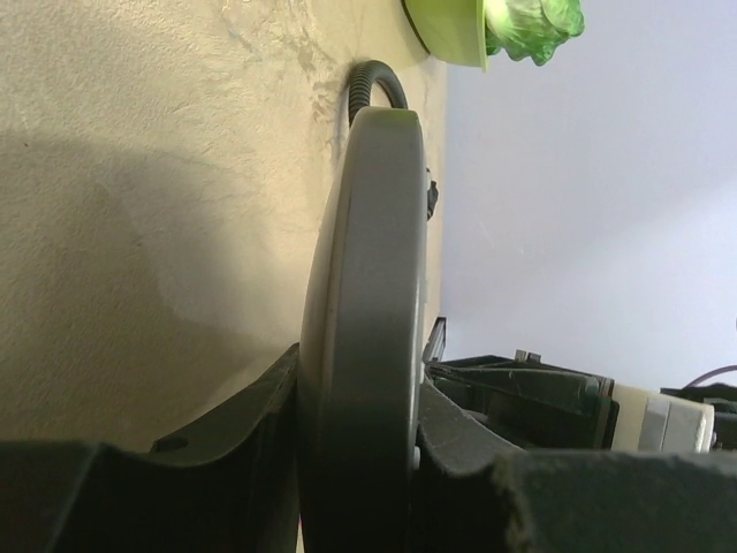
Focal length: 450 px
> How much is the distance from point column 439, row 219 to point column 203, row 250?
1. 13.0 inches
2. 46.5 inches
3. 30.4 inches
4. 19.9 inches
3
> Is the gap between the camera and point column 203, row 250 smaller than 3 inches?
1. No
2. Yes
1
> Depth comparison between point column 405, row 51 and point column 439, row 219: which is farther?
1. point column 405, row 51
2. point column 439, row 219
2
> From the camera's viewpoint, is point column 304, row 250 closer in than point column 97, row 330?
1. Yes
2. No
2
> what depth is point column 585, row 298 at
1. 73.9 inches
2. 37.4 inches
2
